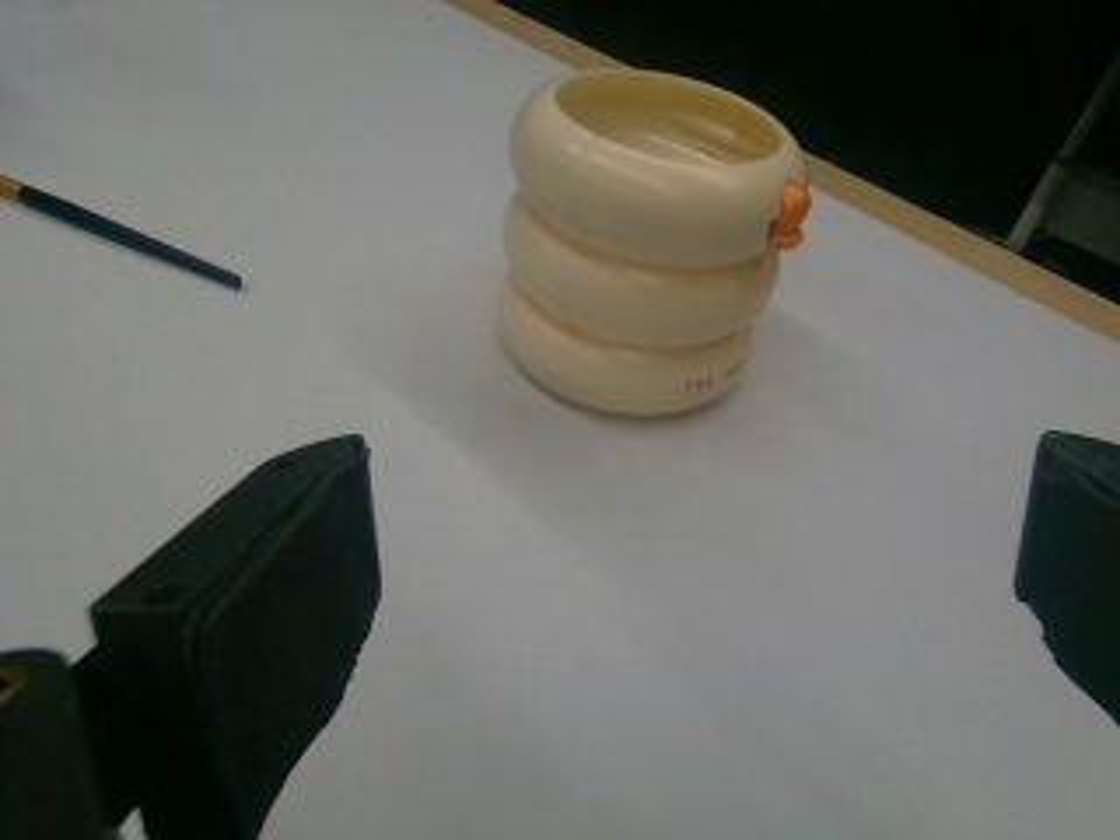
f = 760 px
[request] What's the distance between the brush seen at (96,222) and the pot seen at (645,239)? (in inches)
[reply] 9.5 in
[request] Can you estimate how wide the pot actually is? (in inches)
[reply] 3.8 in
